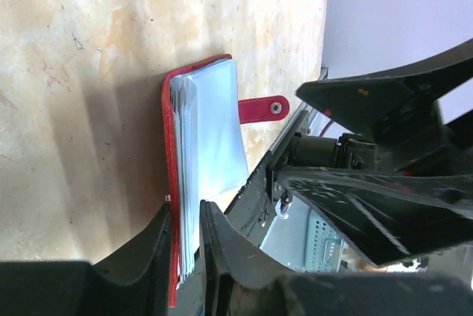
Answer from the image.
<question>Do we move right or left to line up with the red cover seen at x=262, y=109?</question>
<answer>Right, as far as I can tell.</answer>
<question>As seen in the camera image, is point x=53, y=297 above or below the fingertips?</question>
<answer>Point x=53, y=297 appears below the fingertips in the camera image.</answer>
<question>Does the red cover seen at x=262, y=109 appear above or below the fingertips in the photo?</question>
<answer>The red cover seen at x=262, y=109 appears above the fingertips in the photo.</answer>
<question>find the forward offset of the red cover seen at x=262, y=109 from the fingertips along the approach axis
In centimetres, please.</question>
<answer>Roughly 11.8 centimetres ahead of the tips.</answer>
